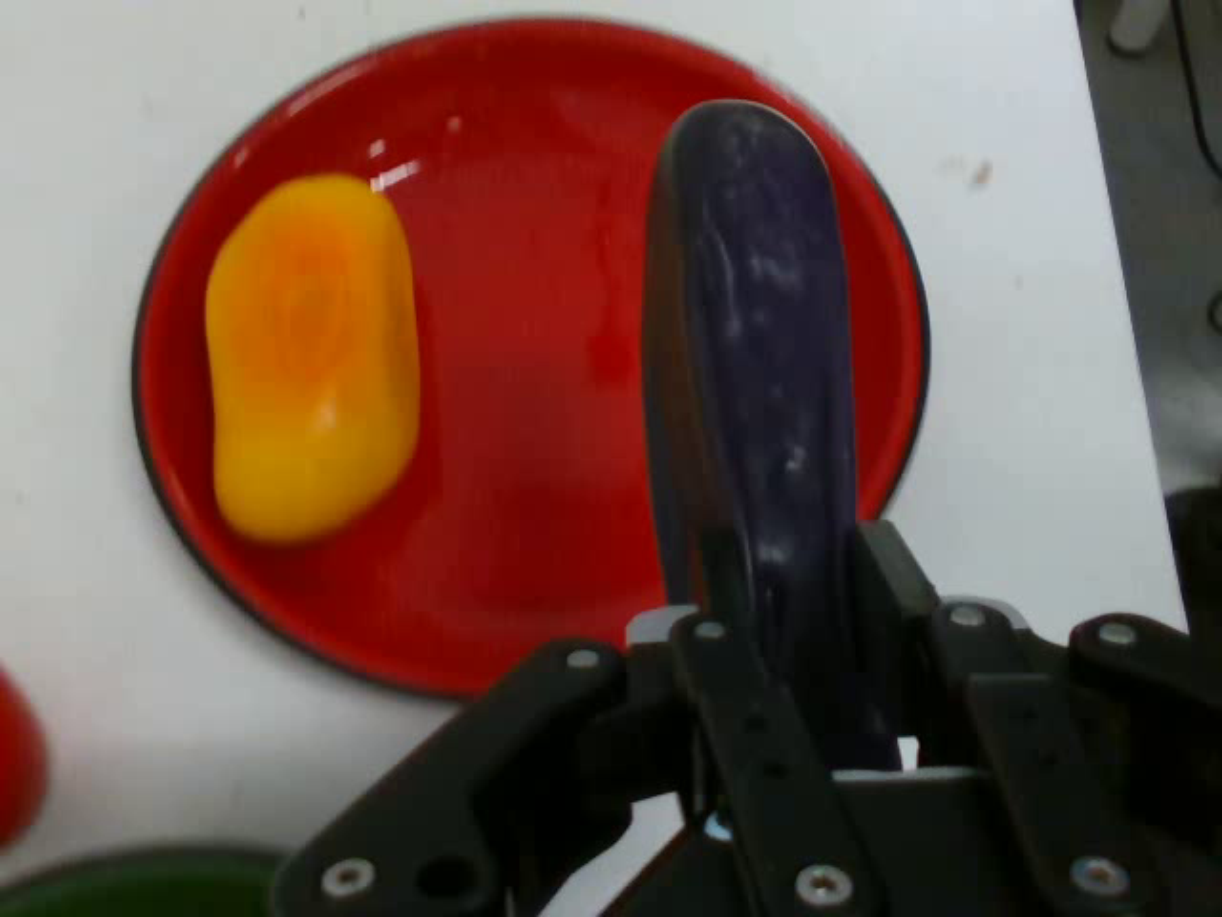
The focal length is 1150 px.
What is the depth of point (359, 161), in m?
0.418
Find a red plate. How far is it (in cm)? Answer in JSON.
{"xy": [535, 518], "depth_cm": 37.0}
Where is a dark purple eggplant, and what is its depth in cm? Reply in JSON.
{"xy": [755, 362], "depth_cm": 19.6}
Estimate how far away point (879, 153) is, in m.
0.426
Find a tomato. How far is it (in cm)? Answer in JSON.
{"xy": [18, 755], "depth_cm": 31.2}
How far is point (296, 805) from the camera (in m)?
0.340
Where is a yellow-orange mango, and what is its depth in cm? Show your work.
Location: (310, 354)
Opposite edges: (208, 365), (418, 353)
Apparent size = sqrt((418 - 208)**2 + (365 - 353)**2) = 210 px
Actual size ~ 6.2 cm
Depth = focal length * actual size / apparent size = 1150 * 6.2 / 210 = 34.0 cm
